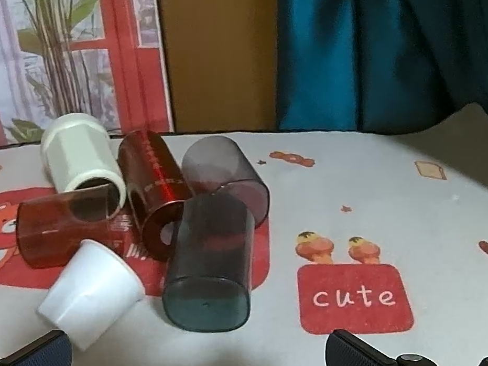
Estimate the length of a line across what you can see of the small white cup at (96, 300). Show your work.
Real size: about 5.4 cm
Endpoints: (62, 271), (118, 319)
Apparent size = sqrt((118 - 62)^2 + (319 - 271)^2) = 74 px
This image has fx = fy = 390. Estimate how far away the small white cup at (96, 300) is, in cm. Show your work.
Distance from the camera = focal length * real size / apparent size = 390 * 5.4 / 74 = 28.5 cm
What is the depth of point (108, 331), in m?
0.30
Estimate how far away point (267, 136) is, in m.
0.55
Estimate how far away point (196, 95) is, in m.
0.71
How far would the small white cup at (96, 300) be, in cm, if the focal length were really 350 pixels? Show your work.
Distance from the camera = focal length * real size / apparent size = 350 * 5.4 / 74 = 25.5 cm
